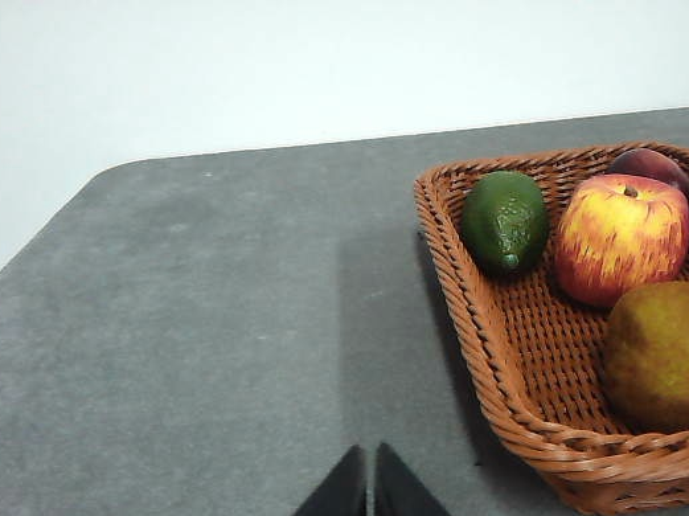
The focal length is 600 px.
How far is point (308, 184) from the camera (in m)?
0.596
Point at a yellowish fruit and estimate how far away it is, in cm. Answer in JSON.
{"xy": [675, 355], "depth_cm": 24.6}
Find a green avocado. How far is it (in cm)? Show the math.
Position in the image: (507, 220)
Opposite edges: (460, 224), (549, 224)
Size in the image = 549 - 460 = 89 px
Physical size ≈ 5.4 cm
Depth = focal length * physical size / size in the image = 600 * 5.4 / 89 = 36.4 cm
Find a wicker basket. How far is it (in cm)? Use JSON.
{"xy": [560, 437], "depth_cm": 20.1}
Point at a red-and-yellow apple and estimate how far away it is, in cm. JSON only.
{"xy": [622, 237], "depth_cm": 30.9}
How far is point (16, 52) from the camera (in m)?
0.629
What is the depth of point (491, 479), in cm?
26.5
